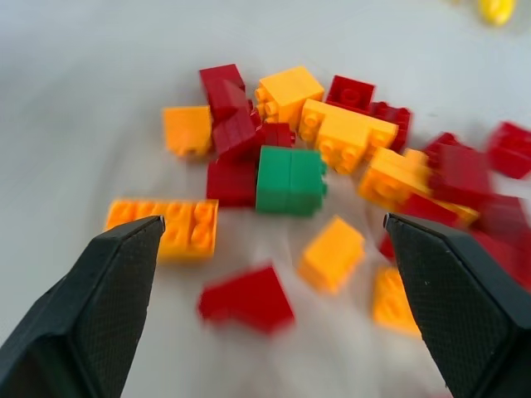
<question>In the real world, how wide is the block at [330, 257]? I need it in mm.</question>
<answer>approx. 24 mm</answer>
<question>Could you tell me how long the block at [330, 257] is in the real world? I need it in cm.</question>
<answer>approx. 3.7 cm</answer>
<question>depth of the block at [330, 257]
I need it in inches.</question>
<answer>approx. 6.3 in</answer>
